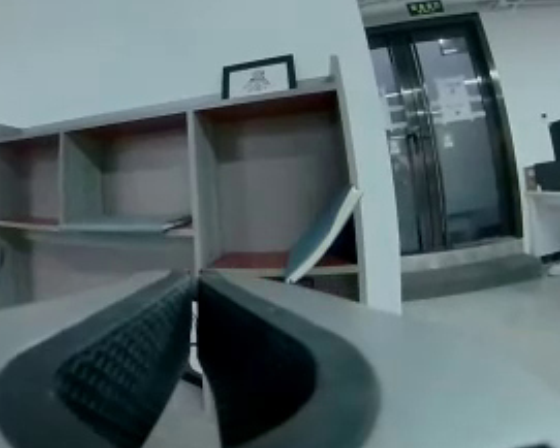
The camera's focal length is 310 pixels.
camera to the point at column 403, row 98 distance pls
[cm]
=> 318.6 cm
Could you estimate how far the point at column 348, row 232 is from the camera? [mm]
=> 549 mm
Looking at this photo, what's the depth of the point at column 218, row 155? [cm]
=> 62.6 cm
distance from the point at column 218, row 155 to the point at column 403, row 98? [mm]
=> 3176 mm
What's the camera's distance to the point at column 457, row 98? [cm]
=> 310.7 cm
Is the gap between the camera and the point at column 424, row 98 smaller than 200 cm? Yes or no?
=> No
